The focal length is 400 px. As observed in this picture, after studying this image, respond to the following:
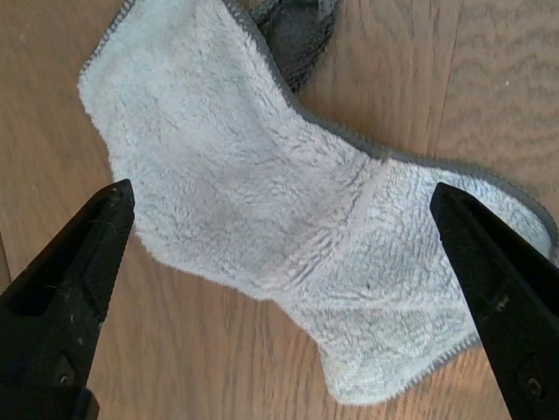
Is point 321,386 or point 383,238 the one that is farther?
point 321,386

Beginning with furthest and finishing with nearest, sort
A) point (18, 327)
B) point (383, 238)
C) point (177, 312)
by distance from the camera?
point (177, 312), point (383, 238), point (18, 327)

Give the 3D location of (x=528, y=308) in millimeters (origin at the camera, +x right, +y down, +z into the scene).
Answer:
(45, 18, 76)

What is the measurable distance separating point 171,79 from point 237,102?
0.028m

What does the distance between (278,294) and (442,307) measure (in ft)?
0.232

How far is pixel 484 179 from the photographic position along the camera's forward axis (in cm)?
17.7

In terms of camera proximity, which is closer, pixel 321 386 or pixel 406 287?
pixel 406 287

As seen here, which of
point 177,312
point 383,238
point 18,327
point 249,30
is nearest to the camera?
point 18,327

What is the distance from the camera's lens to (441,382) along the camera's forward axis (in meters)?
0.227

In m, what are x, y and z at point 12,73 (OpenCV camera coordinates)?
(-0.132, -0.068, 0.192)

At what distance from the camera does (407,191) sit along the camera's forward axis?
0.552 ft

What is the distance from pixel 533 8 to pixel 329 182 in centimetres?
9.8

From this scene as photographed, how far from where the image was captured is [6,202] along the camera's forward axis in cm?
22.1

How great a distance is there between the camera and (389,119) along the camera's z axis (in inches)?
7.09

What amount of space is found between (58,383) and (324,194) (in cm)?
11.4

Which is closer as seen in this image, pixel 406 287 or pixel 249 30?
pixel 249 30

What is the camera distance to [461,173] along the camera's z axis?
177mm

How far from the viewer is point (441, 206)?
111 mm

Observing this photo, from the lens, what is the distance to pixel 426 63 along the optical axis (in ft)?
0.554

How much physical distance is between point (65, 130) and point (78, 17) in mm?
54

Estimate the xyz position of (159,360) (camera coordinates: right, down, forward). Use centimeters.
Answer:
(-7.6, 9.4, 24.7)

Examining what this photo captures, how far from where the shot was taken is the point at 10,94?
196mm
